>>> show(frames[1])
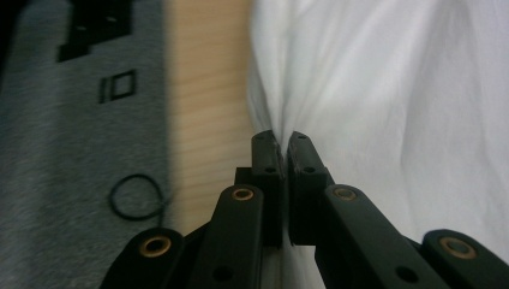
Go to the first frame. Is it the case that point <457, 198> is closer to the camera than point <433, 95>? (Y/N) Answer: Y.
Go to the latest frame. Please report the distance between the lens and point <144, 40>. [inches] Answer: Approximately 43 in.
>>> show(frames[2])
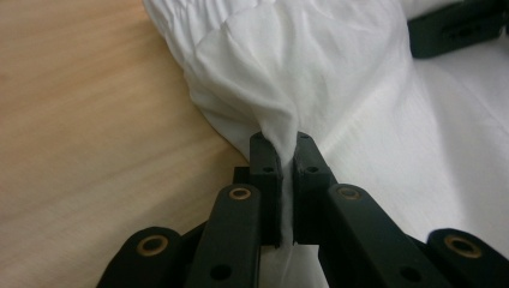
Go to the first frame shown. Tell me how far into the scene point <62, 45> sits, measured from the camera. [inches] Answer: Approximately 46 in.
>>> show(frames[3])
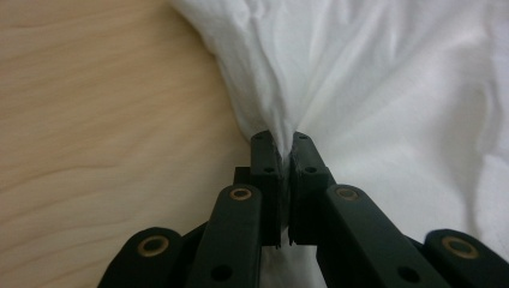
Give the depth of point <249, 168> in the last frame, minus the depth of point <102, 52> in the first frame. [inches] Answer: -40 in.
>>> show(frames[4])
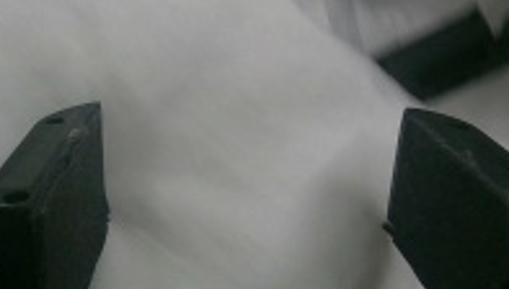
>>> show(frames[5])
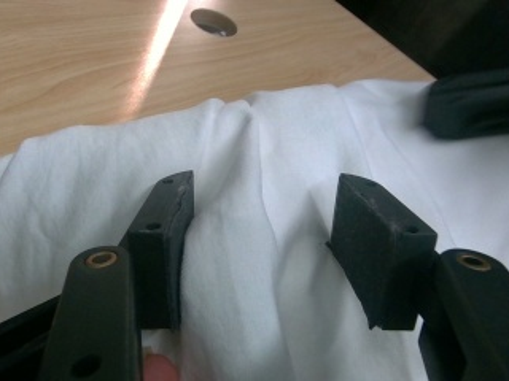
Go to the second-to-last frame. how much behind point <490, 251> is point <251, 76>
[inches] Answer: Approximately 3 in.
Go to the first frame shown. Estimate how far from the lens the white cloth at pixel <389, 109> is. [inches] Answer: Approximately 5 in.
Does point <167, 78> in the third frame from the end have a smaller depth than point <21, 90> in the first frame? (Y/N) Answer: Y.
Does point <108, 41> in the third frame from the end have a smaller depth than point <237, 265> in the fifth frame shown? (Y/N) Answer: N.
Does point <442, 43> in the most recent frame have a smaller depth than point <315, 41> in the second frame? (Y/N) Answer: N.
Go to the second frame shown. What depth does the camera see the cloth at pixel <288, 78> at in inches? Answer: Approximately 5 in.
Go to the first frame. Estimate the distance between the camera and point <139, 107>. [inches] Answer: Approximately 37 in.
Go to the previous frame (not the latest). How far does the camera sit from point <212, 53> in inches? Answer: Approximately 6 in.
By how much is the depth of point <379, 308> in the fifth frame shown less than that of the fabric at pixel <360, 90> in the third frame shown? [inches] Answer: 2 in.
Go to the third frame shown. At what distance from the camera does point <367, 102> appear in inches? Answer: Approximately 5 in.
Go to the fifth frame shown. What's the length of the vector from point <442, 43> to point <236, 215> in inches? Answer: Approximately 51 in.
